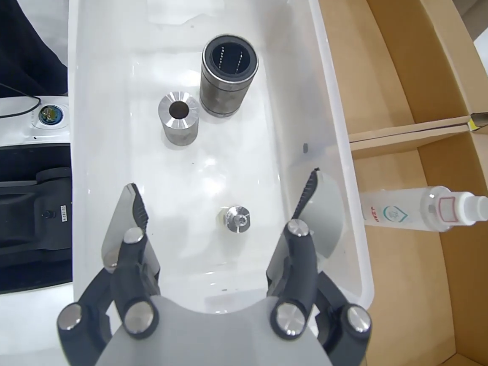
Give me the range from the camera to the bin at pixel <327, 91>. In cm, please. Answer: 16.0 centimeters, roughly.
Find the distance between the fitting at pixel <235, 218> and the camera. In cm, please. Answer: Close to 19.5 centimeters.
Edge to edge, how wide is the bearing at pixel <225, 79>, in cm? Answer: The bearing at pixel <225, 79>: about 4.9 centimeters.
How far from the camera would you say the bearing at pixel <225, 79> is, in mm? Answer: Roughly 176 millimeters.
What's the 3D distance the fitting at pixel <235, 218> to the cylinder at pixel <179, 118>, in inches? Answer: Roughly 4.4 inches in a straight line.
